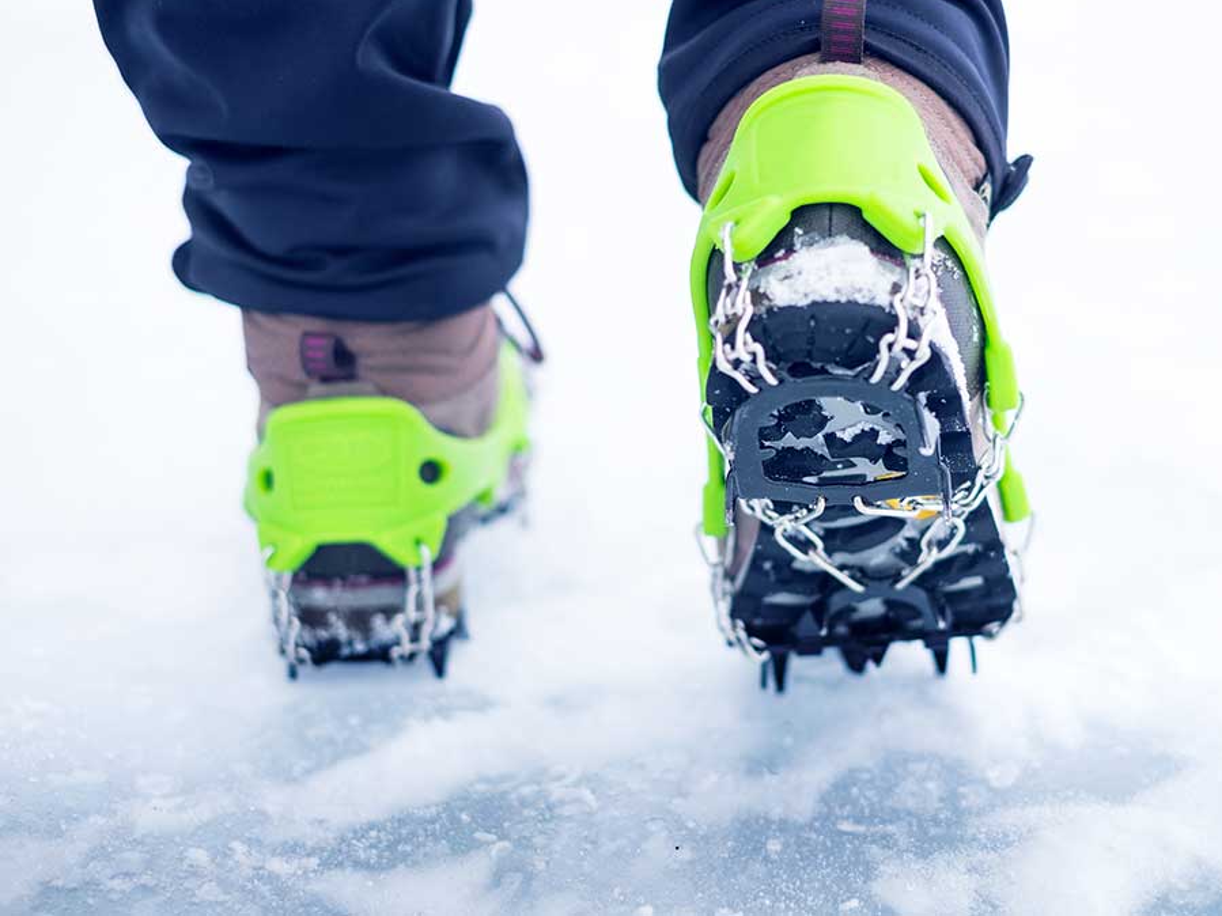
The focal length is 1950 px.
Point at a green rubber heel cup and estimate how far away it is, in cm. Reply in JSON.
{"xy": [850, 171], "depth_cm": 68.5}
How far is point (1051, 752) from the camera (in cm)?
81.1
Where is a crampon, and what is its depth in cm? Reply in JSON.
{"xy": [851, 389], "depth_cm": 67.6}
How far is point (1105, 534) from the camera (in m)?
0.978
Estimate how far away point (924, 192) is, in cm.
69.3
